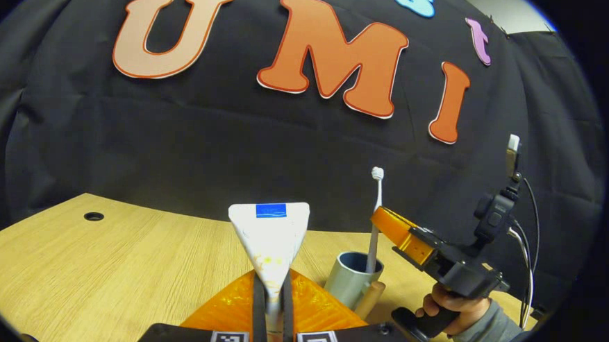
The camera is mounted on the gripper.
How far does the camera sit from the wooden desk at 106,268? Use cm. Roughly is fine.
23 centimeters.
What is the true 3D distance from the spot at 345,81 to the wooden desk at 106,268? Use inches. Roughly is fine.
27 inches.
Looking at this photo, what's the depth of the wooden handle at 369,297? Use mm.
265 millimeters.
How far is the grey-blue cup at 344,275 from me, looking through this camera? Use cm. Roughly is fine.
30 centimeters.
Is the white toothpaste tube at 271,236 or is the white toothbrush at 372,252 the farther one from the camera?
The white toothbrush.
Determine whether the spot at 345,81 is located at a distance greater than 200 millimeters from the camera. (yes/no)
Yes.
